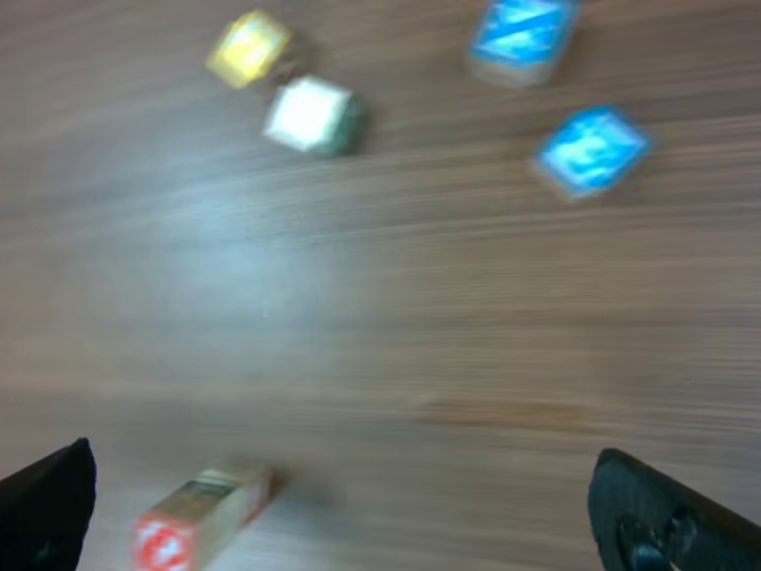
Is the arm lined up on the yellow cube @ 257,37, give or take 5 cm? No
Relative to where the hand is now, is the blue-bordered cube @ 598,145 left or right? From the hand's current position, the blue-bordered cube @ 598,145 is to the right.
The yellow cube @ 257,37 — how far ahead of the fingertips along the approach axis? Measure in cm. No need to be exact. Looking down the gripper's axis, the fingertips are behind the yellow cube @ 257,37 by 24 cm.
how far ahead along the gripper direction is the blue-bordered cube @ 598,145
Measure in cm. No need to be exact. The forward distance from the fingertips along the tool axis to the blue-bordered cube @ 598,145 is 17 cm.
